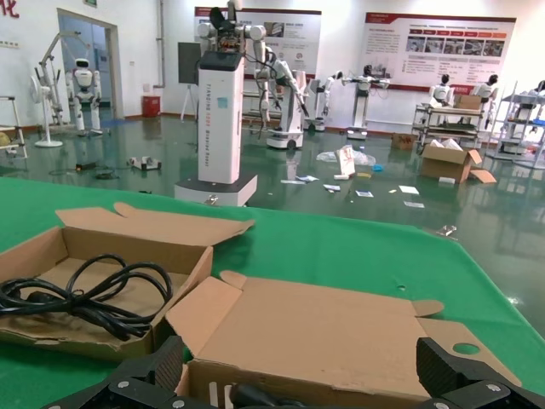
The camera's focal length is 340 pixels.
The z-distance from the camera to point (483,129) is 19.4 ft.
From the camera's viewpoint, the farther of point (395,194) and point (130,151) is point (130,151).
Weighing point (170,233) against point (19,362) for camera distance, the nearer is point (19,362).
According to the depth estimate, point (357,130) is 21.9 ft from the camera.
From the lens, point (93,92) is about 17.7 ft away.
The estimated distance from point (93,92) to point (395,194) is 16.2 ft.
